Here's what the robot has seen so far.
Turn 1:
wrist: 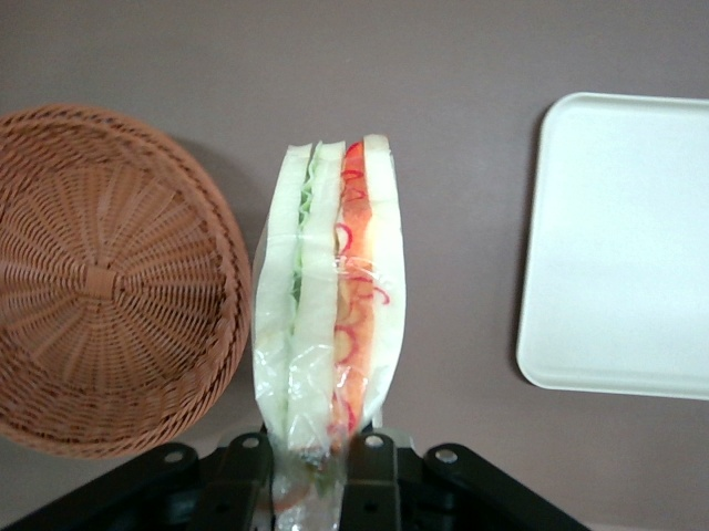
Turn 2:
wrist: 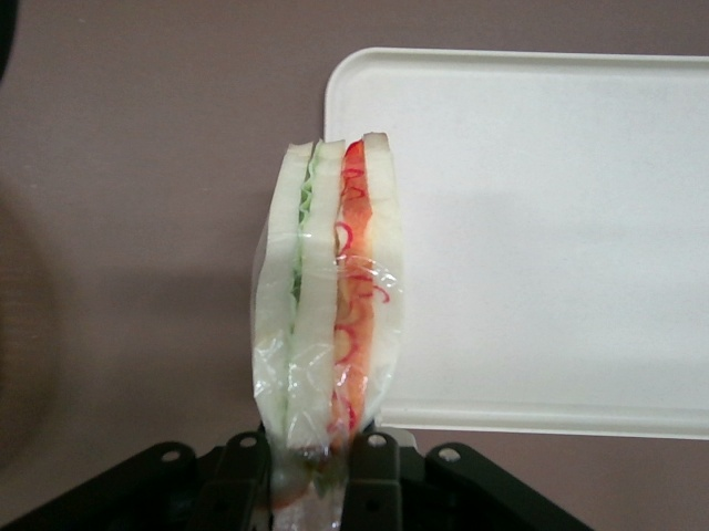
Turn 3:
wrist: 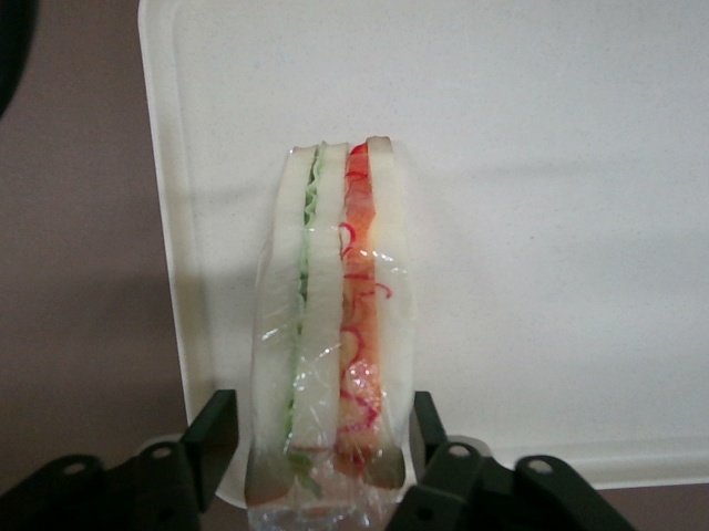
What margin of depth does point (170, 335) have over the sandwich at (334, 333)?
Approx. 2.9 inches.
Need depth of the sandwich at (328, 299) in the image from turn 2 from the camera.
Approx. 5.3 inches.
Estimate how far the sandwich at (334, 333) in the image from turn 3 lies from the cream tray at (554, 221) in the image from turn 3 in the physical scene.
Approx. 5.2 inches.
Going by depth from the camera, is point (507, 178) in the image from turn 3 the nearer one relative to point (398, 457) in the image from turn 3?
No.
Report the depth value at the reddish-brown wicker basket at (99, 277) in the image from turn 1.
Approx. 15.1 inches.
